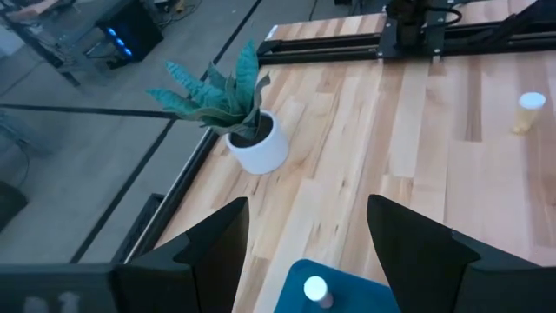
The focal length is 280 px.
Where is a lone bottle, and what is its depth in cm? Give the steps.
Pixel: (528, 110)
Edge pixels: (513, 130), (537, 92)
Span in the image = sqrt((537 - 513)^2 + (130 - 92)^2) = 45 px
Physical span: about 6.3 cm
Distance from the camera = focal length * physical span / span in the image = 280 * 6.3 / 45 = 39.2 cm
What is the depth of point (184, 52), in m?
2.991
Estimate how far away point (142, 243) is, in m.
0.500
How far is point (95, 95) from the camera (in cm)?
302.6
